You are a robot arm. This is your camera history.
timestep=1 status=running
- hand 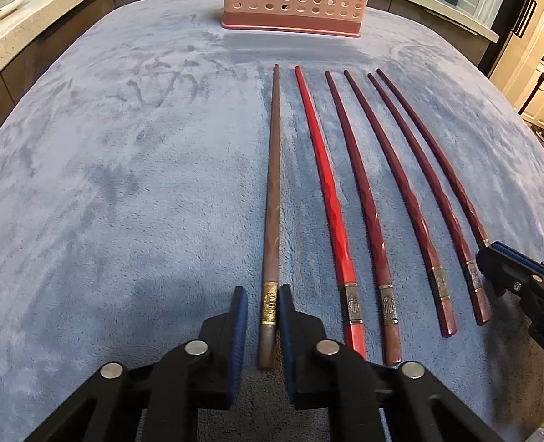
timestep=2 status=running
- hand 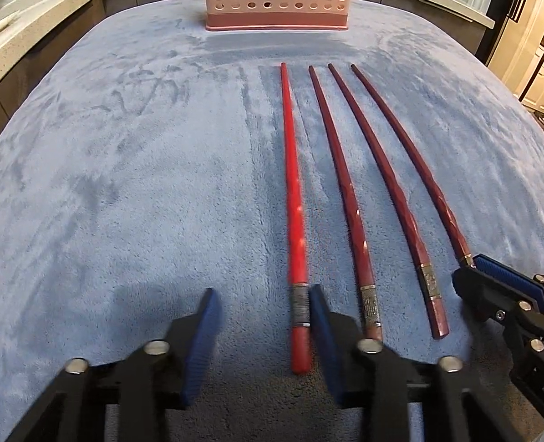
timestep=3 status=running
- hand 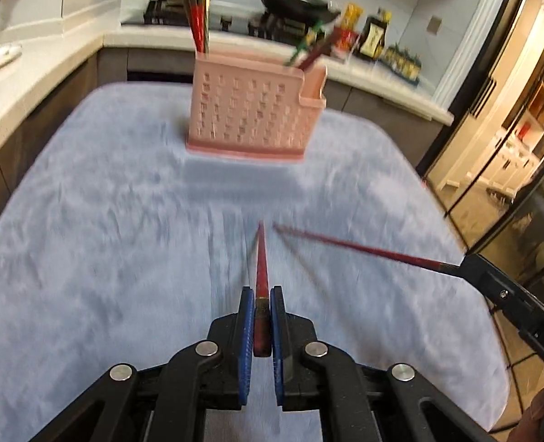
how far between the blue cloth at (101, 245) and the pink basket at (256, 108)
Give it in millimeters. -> roughly 252 millimeters
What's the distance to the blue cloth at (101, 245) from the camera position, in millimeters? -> roughly 250 millimeters
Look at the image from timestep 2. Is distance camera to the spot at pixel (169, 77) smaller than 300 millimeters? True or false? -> true
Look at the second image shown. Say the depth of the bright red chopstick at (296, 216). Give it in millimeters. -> roughly 143 millimeters
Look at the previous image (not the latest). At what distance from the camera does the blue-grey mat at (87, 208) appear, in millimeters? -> roughly 142 millimeters
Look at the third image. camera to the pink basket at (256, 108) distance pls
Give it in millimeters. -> roughly 348 millimeters
